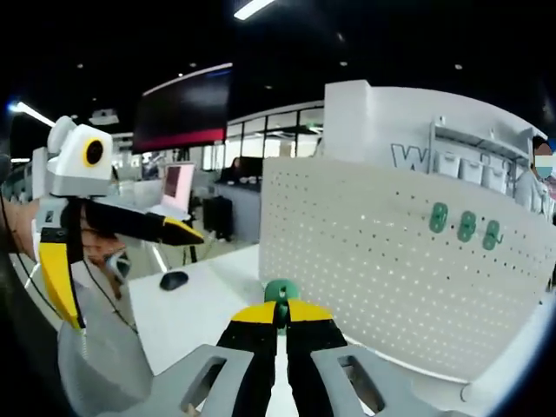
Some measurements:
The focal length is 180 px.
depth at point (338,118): 247.8 centimeters
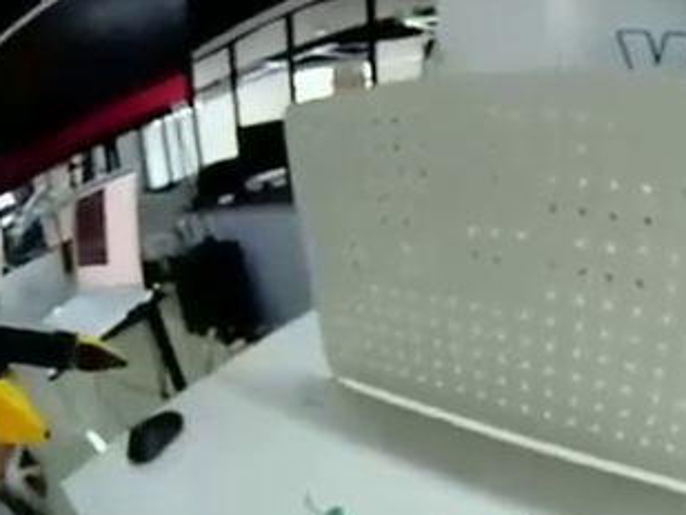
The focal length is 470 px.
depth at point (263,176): 315.5 centimeters
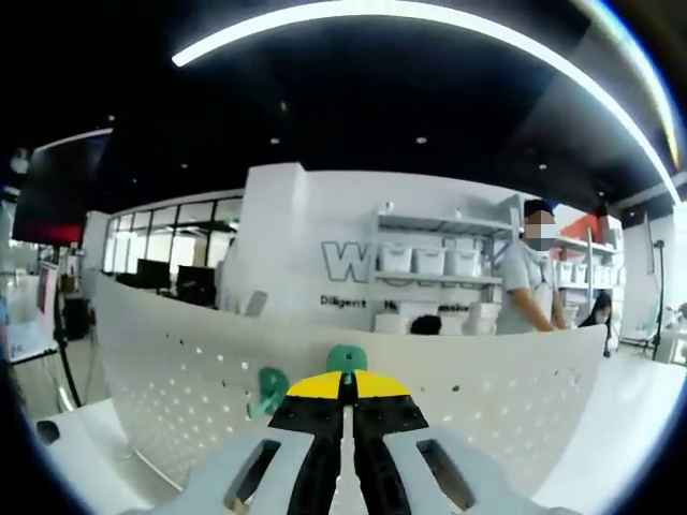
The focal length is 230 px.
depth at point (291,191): 261.9 centimeters
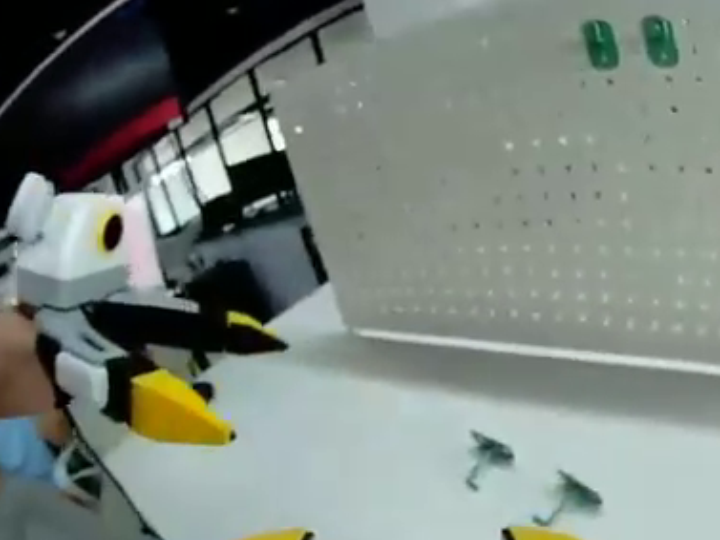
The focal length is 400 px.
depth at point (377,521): 27.5 centimeters
